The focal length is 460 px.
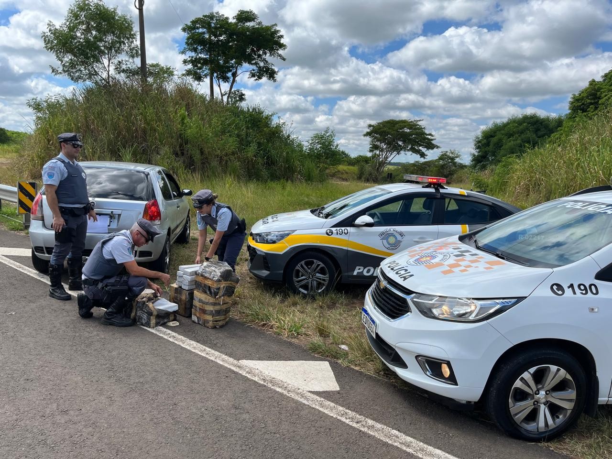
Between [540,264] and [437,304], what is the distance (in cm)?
86

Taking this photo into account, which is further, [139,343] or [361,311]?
[361,311]

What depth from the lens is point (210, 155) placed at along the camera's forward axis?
54.9 feet

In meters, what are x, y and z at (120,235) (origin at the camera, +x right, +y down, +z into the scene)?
(-1.93, 0.07, 4.81)

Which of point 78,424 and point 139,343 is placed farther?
point 139,343

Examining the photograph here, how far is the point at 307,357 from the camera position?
14.6ft

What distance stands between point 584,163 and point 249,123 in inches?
511

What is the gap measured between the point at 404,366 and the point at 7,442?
8.71 feet

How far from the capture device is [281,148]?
1922 centimetres

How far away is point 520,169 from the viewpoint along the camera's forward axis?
11836mm

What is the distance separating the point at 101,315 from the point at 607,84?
1134 inches

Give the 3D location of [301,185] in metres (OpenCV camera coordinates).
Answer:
(-0.16, -1.69, 17.91)

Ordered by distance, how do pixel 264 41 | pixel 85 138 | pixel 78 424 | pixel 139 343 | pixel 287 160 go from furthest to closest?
1. pixel 264 41
2. pixel 287 160
3. pixel 85 138
4. pixel 139 343
5. pixel 78 424

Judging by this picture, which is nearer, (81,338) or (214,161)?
(81,338)

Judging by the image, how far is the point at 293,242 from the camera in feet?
19.1

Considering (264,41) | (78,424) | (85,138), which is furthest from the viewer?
(264,41)

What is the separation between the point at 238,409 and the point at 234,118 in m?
16.8

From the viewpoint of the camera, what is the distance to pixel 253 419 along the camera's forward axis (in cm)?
329

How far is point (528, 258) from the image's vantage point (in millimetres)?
3611

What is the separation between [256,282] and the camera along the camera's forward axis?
22.0 ft

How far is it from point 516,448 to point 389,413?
0.88m

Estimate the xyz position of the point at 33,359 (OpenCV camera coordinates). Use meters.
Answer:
(-2.33, 1.11, 3.96)

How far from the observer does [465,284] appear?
10.9 feet
